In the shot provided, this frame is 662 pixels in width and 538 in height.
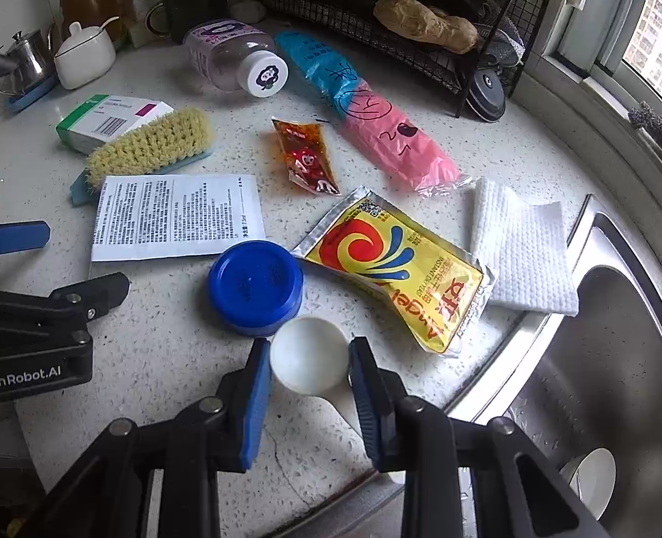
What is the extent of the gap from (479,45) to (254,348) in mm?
298

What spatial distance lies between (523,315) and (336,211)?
129 mm

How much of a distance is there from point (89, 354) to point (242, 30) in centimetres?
27.6

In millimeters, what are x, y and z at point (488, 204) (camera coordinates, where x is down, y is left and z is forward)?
(-42, -104, 179)

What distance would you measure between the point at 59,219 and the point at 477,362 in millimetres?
294

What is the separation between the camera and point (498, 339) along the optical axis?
0.150 metres

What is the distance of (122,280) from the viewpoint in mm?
131

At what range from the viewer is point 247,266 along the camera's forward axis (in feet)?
0.447

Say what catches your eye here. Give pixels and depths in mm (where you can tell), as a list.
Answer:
- folded white cloth [521, 248]: 169 mm
- yellow yeast packet [396, 268]: 153 mm
- orange sauce packet [306, 158]: 185 mm
- blue lid [256, 285]: 133 mm
- utensil mug [194, 3]
- plastic bottle [234, 56]: 198 mm

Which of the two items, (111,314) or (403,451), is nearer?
(403,451)

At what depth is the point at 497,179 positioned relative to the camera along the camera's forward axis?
0.213 m

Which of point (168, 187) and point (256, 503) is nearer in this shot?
point (256, 503)

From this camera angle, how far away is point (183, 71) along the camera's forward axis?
260 millimetres

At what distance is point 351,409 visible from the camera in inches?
4.54

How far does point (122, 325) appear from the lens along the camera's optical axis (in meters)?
0.133

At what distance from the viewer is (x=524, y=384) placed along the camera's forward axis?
0.143 metres

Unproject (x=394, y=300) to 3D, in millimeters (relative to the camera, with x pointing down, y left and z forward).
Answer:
(15, -30, 143)

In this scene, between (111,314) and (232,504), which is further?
(111,314)
